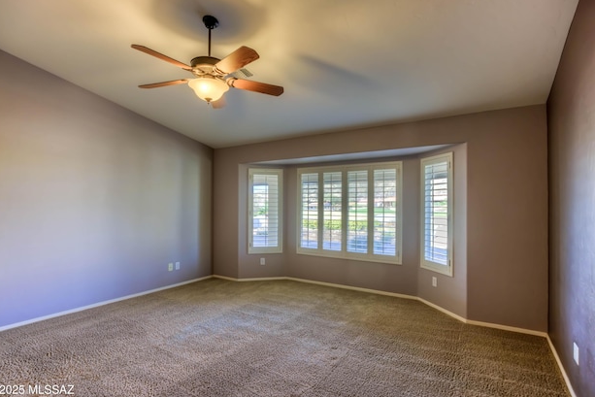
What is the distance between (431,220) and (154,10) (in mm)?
3867

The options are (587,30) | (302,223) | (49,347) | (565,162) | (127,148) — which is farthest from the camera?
(302,223)

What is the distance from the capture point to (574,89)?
209 cm

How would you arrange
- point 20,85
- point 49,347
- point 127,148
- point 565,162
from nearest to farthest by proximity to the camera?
1. point 565,162
2. point 49,347
3. point 20,85
4. point 127,148

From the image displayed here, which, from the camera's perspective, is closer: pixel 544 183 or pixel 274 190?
pixel 544 183

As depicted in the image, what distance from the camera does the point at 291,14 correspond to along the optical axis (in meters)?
2.23

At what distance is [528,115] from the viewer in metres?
3.18

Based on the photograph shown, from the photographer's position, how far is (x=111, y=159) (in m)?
4.25

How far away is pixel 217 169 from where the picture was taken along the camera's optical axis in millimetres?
5735

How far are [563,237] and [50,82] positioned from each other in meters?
5.68

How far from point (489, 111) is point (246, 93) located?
9.42 feet

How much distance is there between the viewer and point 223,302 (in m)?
4.21

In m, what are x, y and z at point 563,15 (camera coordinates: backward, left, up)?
(-1.99, -1.80, 1.24)

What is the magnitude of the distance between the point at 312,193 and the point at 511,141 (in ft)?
9.75

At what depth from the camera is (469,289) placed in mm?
3442

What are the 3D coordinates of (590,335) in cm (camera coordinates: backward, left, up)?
(-178, -181, -84)

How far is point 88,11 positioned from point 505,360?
475 centimetres

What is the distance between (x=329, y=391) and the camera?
217cm

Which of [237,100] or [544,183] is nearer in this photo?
[544,183]

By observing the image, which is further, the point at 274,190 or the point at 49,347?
the point at 274,190

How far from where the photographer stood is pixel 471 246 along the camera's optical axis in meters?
3.44

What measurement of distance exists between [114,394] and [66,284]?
2.30 metres

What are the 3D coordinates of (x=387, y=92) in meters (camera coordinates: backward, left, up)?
(-3.23, -0.99, 1.16)
